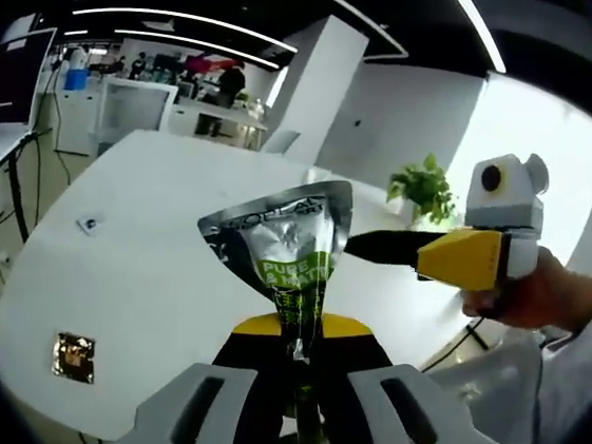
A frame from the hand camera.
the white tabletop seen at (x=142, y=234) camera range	34.2 centimeters.
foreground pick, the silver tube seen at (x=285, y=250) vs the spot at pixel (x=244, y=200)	The silver tube seen at (x=285, y=250).
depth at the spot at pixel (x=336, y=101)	279.1 centimeters.
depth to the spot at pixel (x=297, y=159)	312.1 centimeters.
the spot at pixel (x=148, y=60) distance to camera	355.0 centimeters.
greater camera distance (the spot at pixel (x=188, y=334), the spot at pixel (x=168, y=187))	The spot at pixel (x=168, y=187).
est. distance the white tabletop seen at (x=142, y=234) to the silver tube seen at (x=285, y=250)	36.8 centimeters.
